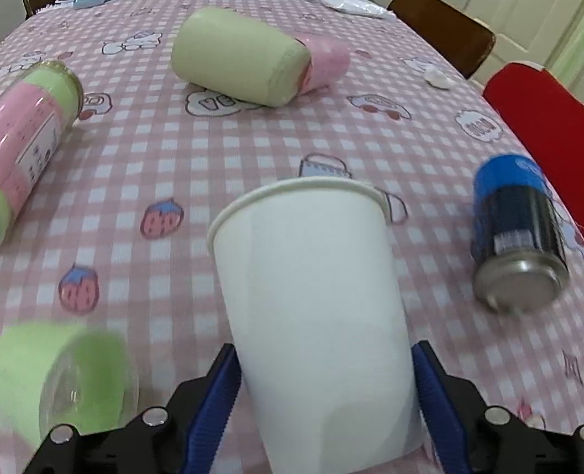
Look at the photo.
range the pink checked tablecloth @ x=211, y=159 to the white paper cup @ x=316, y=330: 0.18 metres
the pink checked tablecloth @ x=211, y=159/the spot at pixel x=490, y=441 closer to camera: the spot at pixel x=490, y=441
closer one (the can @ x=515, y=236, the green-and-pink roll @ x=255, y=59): the can
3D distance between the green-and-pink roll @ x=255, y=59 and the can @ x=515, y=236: 0.22 metres
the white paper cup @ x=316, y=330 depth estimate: 0.09 metres
